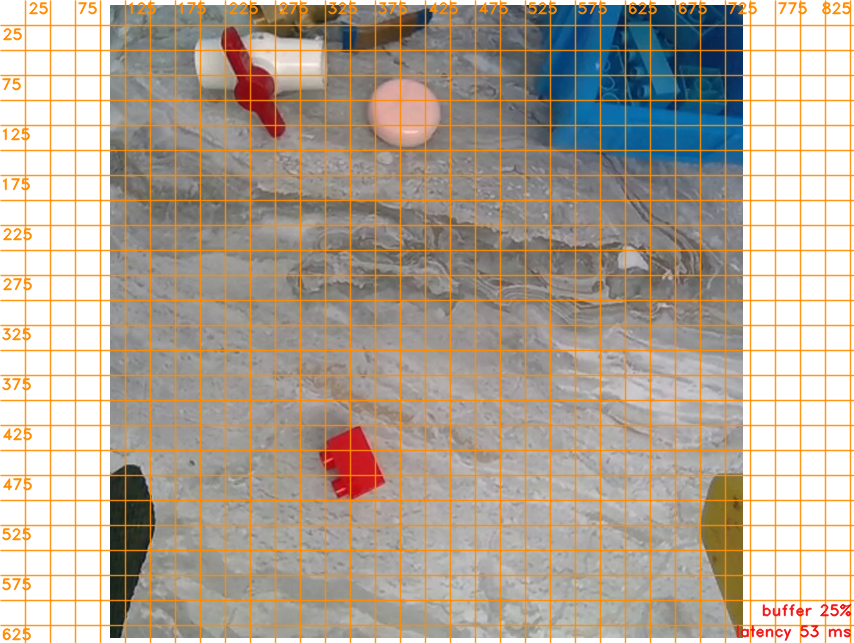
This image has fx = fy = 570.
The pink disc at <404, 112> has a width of 2 in.
